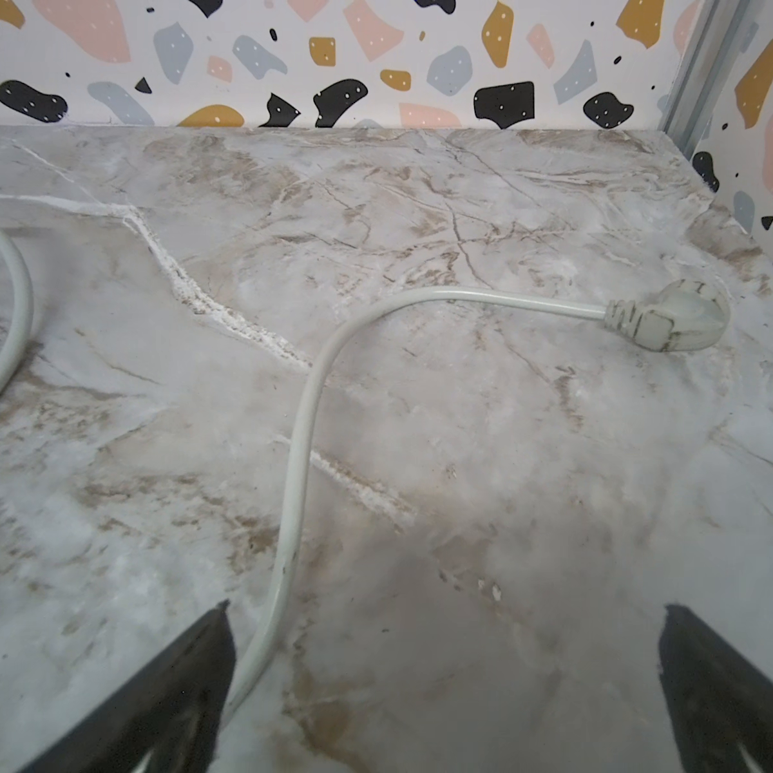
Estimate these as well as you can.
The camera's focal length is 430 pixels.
Quick one: depth of the white plug? Don't use digits.
two hundred four millimetres
Edge to edge, how wide is the white plug? Don't use digits.
twenty-seven millimetres
